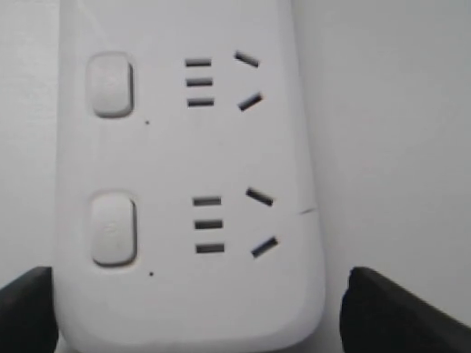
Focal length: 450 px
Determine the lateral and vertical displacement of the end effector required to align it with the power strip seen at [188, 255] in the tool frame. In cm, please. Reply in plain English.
0.5 centimetres left and 1.9 centimetres up to line up with the power strip seen at [188, 255].
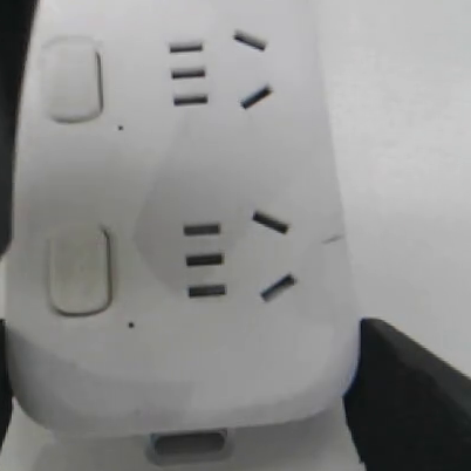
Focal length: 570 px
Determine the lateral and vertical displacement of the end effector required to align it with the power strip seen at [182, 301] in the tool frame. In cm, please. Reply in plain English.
0.1 centimetres left and 2.0 centimetres up to line up with the power strip seen at [182, 301].
